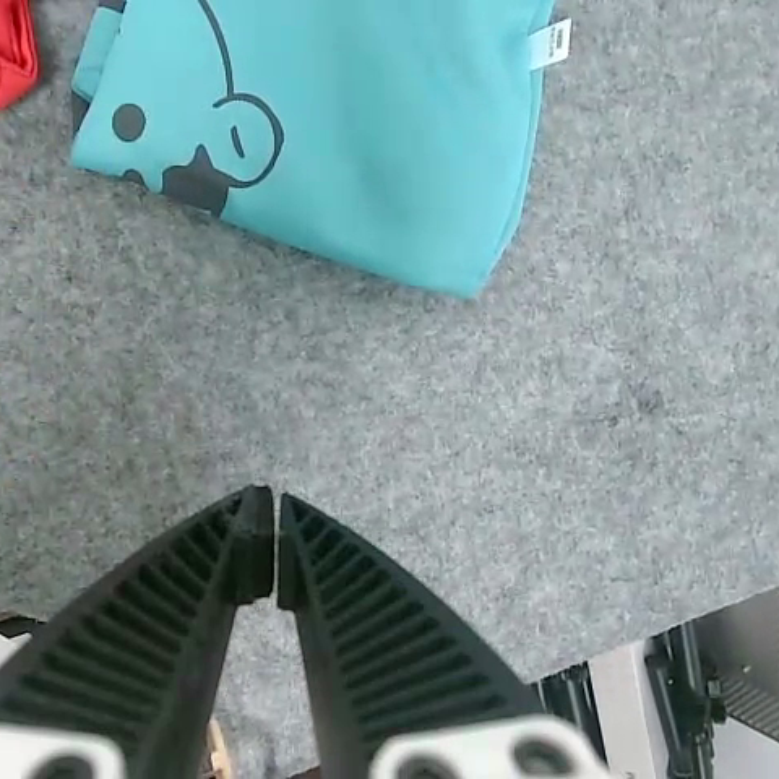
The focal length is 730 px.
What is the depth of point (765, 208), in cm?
31.8
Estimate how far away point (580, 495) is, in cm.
30.3
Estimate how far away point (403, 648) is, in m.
0.09
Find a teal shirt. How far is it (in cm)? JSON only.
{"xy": [340, 114], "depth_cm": 23.9}
